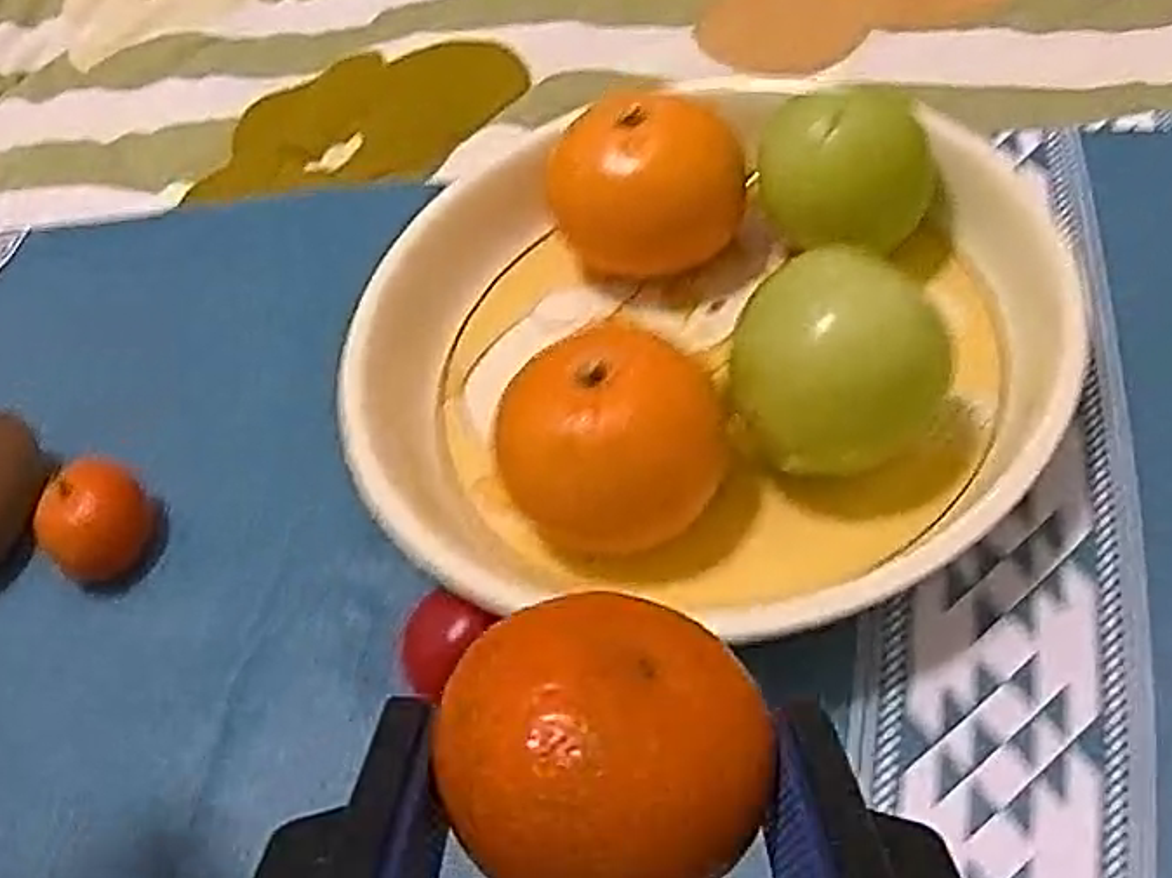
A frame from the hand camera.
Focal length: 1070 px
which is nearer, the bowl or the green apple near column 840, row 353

green apple

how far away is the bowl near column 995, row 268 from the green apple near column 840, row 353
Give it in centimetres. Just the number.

8.3

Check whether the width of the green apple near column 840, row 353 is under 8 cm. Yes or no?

Yes

